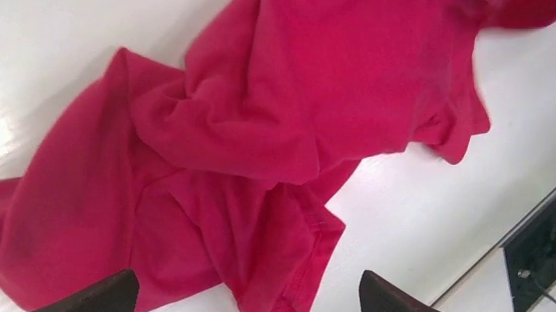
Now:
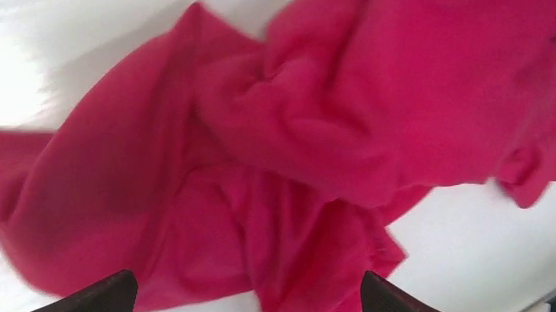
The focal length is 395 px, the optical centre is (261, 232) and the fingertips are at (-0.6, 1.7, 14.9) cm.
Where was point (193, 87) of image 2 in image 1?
[131, 116]
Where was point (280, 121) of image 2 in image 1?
[204, 128]
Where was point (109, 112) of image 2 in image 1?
[66, 151]
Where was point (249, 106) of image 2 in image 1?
[178, 121]
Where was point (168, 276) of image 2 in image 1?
[144, 281]
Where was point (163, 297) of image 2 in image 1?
[142, 299]
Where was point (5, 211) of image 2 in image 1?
out of view
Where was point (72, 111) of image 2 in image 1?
[34, 155]
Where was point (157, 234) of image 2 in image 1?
[127, 246]
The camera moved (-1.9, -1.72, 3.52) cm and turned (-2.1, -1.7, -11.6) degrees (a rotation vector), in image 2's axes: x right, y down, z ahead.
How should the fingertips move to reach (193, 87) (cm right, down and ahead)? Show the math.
In image 1: (131, 116)
Lens distortion: small
Without the rotation = (131, 116) rotated by (2.1, 1.7, 11.6) degrees = (170, 78)
Shift in x = 170 - 193 = -23 px
Pixels from centre = 170 - 261 = -91 px
Depth = (focal length · move right - pixels from centre · move ahead) / shift = (395 · (-1.9) - (-91) · 3.52) / (-23) = (-750.5 - (-320.32)) / (-23) = -430.18 / (-23) = 18.7 cm
Right of the camera = (x - centre x) · depth / focal length = (193 - 261) · 18.7 / 395 = -3.2 cm
Down from the camera = (y - centre y) · depth / focal length = (87 - 232) · 18.7 / 395 = -6.9 cm
From the fingertips = (right, down, depth) - fingertips = (-3.2, -6.9, 18.7) - (-0.6, 1.7, 14.9) = (-2.6, -8.6, 3.8) cm
Between the fingers? no
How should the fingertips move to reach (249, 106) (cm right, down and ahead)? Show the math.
In image 1: (178, 121)
Lens distortion: small
Without the rotation = (178, 121) rotated by (2.1, 1.7, 11.6) degrees = (215, 92)
Shift in x = 215 - 249 = -34 px
Pixels from centre = 215 - 261 = -46 px
Depth = (focal length · move right - pixels from centre · move ahead) / shift = (395 · (-1.9) - (-46) · 3.52) / (-34) = (-750.5 - (-161.92)) / (-34) = -588.58 / (-34) = 17.3 cm
Right of the camera = (x - centre x) · depth / focal length = (249 - 261) · 17.3 / 395 = -0.5 cm
Down from the camera = (y - centre y) · depth / focal length = (106 - 232) · 17.3 / 395 = -5.5 cm
From the fingertips = (right, down, depth) - fingertips = (-0.5, -5.5, 17.3) - (-0.6, 1.7, 14.9) = (0.1, -7.2, 2.4) cm
Between the fingers? no
